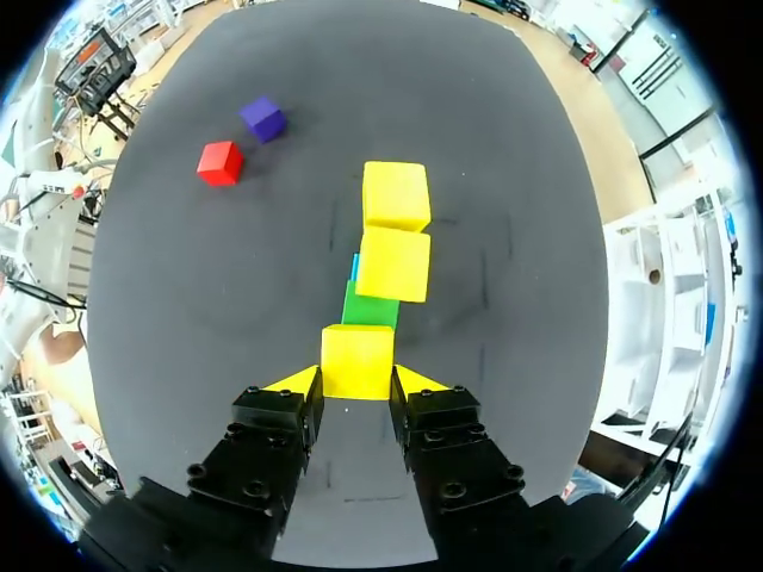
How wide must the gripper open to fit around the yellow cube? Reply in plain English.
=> Approximately 2.8 centimetres.
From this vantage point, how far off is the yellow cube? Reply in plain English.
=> Maybe 9.5 centimetres.
